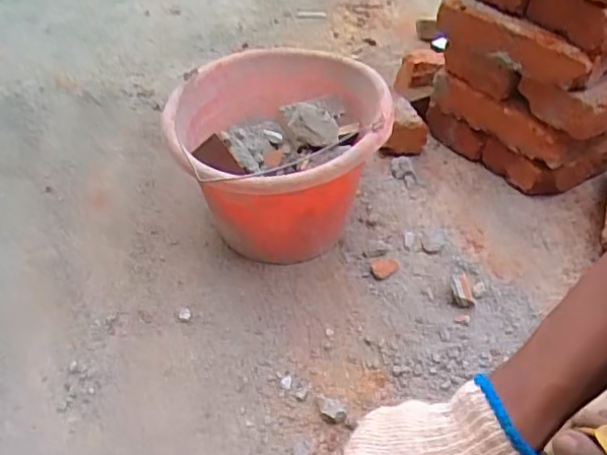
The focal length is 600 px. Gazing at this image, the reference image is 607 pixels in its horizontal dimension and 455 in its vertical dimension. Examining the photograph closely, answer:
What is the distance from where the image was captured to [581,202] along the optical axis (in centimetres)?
74.6

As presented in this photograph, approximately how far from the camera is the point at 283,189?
52.8cm

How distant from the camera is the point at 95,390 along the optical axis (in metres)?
0.548

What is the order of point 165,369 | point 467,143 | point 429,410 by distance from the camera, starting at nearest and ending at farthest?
point 429,410
point 165,369
point 467,143

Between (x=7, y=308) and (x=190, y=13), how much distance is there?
662 millimetres

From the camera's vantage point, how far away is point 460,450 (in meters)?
0.330

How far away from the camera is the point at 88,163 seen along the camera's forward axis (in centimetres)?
77.9

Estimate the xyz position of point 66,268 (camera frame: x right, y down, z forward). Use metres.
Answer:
(-0.257, 0.045, 0.655)

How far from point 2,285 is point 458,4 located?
0.577 m

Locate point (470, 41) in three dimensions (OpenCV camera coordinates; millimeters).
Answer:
(190, -212, 686)

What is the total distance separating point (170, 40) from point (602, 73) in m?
0.677

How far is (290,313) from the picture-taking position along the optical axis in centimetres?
61.6

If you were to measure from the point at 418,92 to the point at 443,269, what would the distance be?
0.296 m

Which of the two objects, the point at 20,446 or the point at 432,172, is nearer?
the point at 20,446

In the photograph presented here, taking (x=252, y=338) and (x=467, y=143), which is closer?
(x=252, y=338)

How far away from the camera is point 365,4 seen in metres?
1.101

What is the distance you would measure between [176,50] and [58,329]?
1.842 ft

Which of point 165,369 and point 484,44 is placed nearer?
point 165,369

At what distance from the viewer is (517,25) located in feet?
2.090

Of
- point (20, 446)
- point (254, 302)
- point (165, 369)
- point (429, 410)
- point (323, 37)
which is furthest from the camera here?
point (323, 37)

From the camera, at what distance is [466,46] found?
69.8cm

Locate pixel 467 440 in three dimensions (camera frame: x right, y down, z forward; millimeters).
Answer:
(90, 117, 331)

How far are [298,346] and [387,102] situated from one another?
25.4 cm
